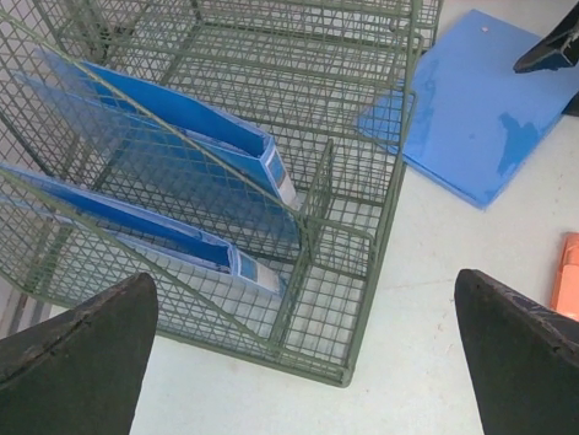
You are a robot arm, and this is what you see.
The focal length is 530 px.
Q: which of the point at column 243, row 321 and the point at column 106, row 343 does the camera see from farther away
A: the point at column 243, row 321
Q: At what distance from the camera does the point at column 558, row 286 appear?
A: about 42.8 centimetres
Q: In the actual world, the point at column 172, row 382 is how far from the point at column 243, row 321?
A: about 7.6 centimetres
